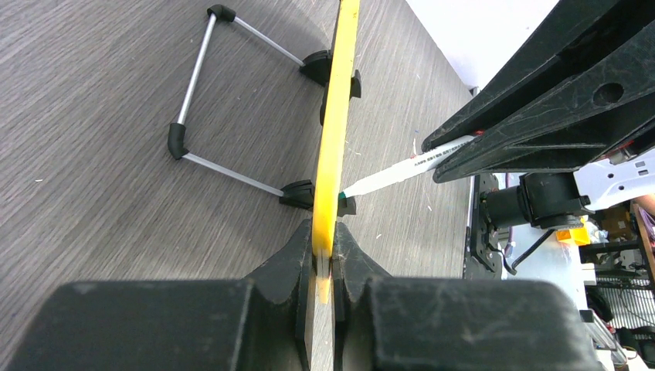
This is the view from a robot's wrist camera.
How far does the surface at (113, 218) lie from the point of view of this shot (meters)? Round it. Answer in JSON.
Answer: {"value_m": 0.20}
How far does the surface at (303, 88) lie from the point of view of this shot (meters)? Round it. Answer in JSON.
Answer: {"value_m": 0.35}
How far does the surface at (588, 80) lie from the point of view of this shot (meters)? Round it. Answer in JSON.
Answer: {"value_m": 0.13}
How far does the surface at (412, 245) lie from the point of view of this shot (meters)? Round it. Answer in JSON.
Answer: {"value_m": 0.40}
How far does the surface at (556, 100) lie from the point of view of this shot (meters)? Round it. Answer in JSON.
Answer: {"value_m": 0.14}
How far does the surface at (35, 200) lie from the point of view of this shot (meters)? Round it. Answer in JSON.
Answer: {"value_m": 0.18}
